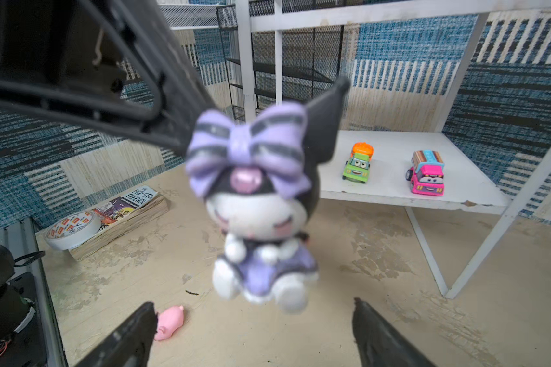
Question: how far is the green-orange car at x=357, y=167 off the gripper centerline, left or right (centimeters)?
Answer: right 13.0 centimeters

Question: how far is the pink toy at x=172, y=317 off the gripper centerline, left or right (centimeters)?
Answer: left 11.4 centimeters

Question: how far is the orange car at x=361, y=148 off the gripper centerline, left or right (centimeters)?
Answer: right 14.0 centimeters

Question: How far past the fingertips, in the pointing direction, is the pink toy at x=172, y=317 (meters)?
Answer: approximately 0.143 meters

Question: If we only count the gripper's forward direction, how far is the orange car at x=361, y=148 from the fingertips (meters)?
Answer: approximately 0.213 meters

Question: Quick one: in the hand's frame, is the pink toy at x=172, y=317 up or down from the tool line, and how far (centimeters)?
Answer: down 20.2 centimeters

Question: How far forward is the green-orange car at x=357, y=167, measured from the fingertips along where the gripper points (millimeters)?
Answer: approximately 194 millimeters

